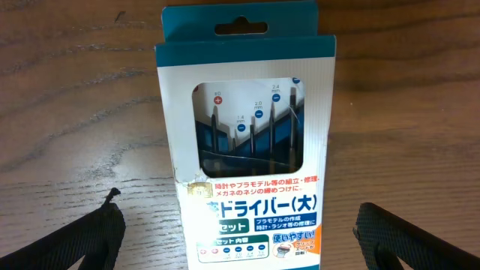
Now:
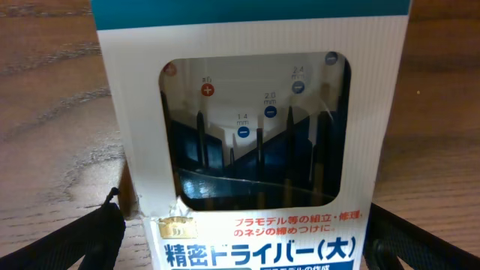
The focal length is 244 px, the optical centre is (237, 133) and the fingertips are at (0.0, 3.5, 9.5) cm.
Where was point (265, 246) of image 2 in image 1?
[257, 202]
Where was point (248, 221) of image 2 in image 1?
[246, 184]
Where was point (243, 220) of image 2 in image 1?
[242, 183]
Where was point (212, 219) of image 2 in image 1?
[222, 183]
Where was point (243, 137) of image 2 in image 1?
[241, 131]
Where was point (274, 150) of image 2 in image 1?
[261, 138]
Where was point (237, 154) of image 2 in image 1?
[237, 142]
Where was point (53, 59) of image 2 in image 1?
[112, 77]
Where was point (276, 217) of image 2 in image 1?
[263, 181]
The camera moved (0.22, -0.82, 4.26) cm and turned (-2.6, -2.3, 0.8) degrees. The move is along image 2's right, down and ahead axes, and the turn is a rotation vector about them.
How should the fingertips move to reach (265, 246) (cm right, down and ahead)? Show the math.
Same point in image 1: (257, 202)
Lens distortion: small
With the camera's turn undone = (257, 202) rotated by (2.6, 2.3, -0.8) degrees = (267, 190)
Disparity in y = 190 - 246 = -56 px
Pixels from centre = 190 - 133 = 57 px
Depth = (focal length * move down - pixels from centre * move ahead) / disparity = (244 * (-0.82) - 57 * 4.26) / (-56) = (-200.08 - 242.82) / (-56) = -442.9 / (-56) = 7.9 cm
Right of the camera = (x - centre x) * depth / focal length = (265 - 237) * 7.9 / 244 = 0.9 cm
Down from the camera = (y - centre y) * depth / focal length = (246 - 133) * 7.9 / 244 = 3.7 cm
Offset = (right, down, depth) - fingertips = (0.9, 3.7, 7.9) - (0.0, 3.5, 9.5) = (0.9, 0.2, -1.6) cm
Between the fingers? yes
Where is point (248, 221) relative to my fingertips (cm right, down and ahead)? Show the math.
Same point in image 1: (246, 184)
Lens distortion: small
With the camera's turn undone = (246, 184) rotated by (2.6, 2.3, -0.8) degrees = (256, 172)
Disparity in y = 172 - 221 = -49 px
Pixels from centre = 172 - 133 = 39 px
Depth = (focal length * move down - pixels from centre * move ahead) / disparity = (244 * (-0.82) - 39 * 4.26) / (-49) = (-200.08 - 166.14) / (-49) = -366.22 / (-49) = 7.5 cm
Right of the camera = (x - centre x) * depth / focal length = (248 - 237) * 7.5 / 244 = 0.3 cm
Down from the camera = (y - centre y) * depth / focal length = (221 - 133) * 7.5 / 244 = 2.7 cm
Offset = (right, down, depth) - fingertips = (0.3, 2.7, 7.5) - (0.0, 3.5, 9.5) = (0.3, -0.8, -2.0) cm
Between the fingers? maybe
